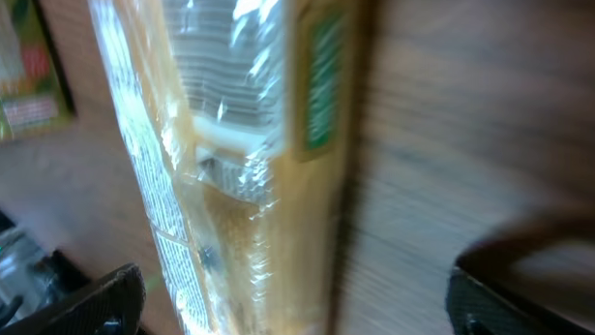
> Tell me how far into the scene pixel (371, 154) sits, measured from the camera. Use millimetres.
95 mm.
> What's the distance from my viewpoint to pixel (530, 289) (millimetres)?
85 mm.
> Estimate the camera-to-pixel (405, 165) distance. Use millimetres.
90 mm.
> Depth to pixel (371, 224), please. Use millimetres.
106 mm.
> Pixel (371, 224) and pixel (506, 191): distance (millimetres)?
41 mm.
